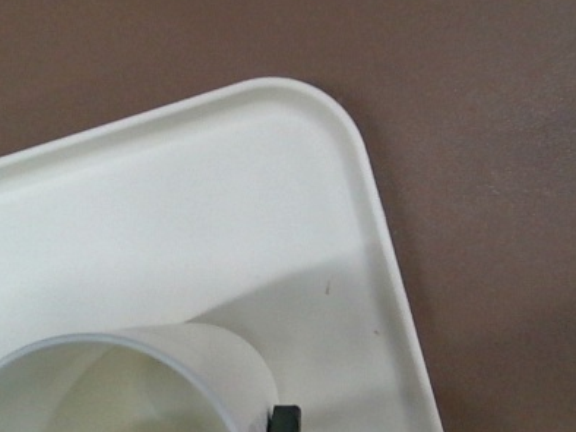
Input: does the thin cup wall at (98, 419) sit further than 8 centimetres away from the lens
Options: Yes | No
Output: Yes
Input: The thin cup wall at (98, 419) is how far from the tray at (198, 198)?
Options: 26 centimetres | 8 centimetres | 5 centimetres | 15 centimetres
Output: 8 centimetres
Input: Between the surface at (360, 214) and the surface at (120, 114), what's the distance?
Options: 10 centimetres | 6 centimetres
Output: 10 centimetres
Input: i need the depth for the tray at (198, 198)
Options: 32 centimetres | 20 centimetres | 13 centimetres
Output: 20 centimetres
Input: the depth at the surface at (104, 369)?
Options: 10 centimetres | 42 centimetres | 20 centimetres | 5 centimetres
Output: 20 centimetres
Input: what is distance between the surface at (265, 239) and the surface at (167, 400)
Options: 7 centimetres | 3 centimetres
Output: 7 centimetres
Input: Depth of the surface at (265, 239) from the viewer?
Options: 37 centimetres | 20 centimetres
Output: 20 centimetres
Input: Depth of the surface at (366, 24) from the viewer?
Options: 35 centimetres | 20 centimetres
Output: 20 centimetres
